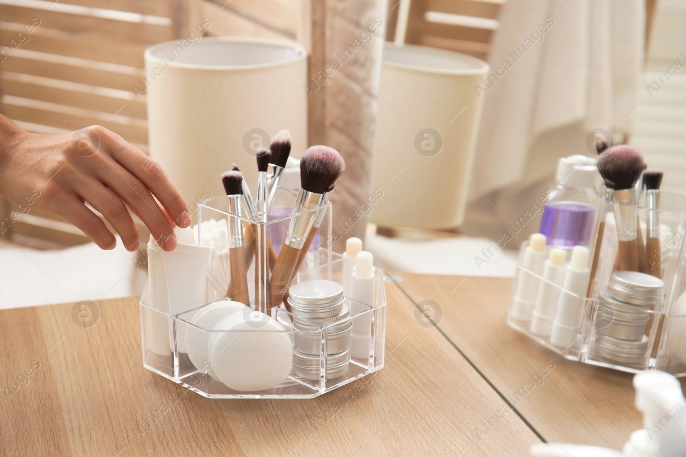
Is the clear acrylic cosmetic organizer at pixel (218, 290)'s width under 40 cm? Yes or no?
yes

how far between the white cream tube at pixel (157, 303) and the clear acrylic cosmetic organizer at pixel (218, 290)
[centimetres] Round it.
4

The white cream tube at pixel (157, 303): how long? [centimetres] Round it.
8

